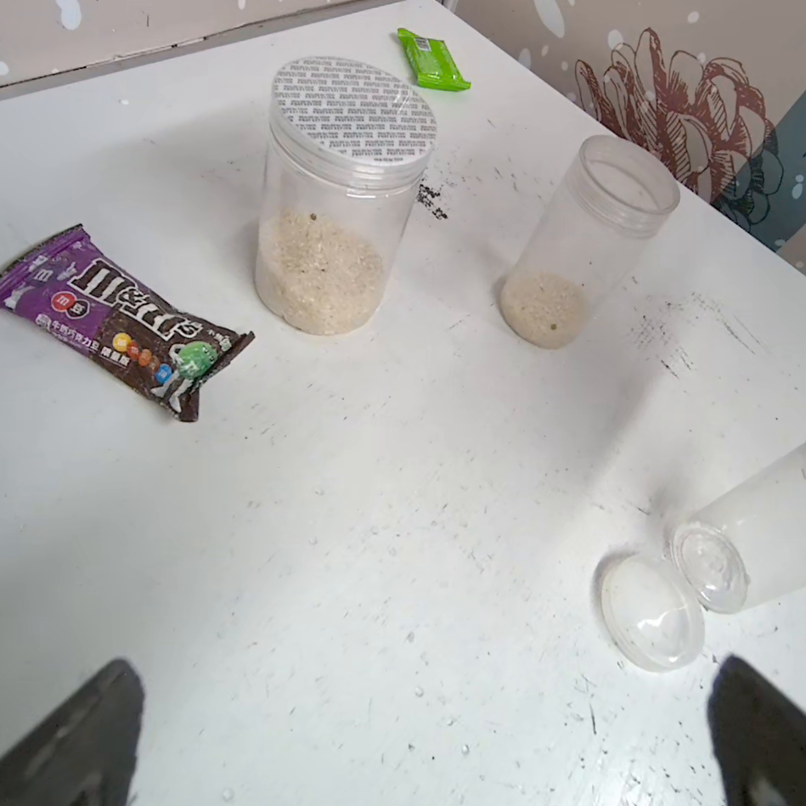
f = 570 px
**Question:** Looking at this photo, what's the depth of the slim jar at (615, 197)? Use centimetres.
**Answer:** 31.5

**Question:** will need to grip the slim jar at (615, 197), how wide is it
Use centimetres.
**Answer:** 6.0

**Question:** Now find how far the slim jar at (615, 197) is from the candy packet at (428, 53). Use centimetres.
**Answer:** 34.1

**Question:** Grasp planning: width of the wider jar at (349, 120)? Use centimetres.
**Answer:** 7.7

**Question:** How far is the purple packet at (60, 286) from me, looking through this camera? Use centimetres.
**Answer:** 29.7

